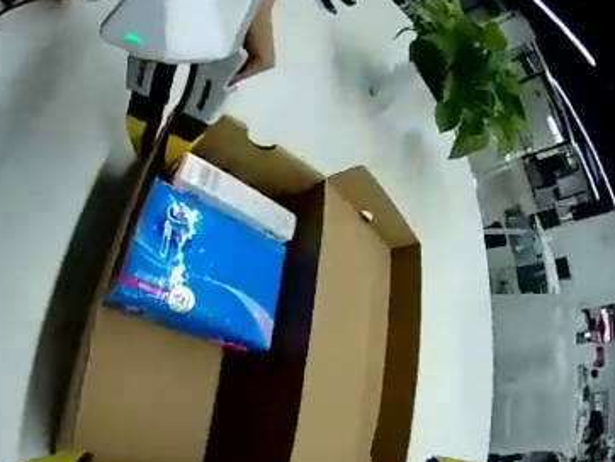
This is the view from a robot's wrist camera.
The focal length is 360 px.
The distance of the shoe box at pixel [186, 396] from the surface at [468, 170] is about 117.3 cm.
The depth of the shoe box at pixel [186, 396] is 27.0 cm.
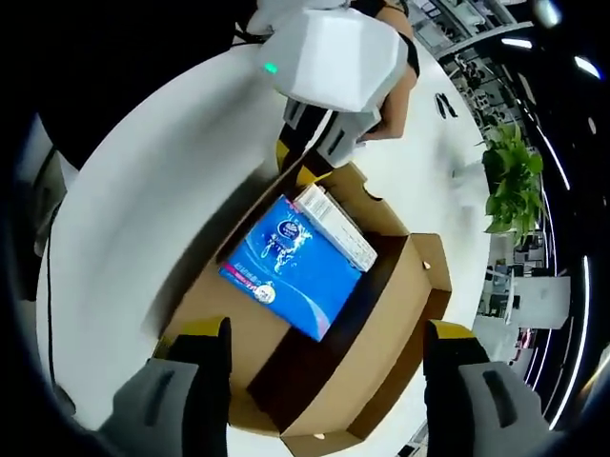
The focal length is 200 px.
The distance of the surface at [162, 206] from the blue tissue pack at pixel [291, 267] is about 16.5 cm.
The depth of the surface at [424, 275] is 28.1 cm.
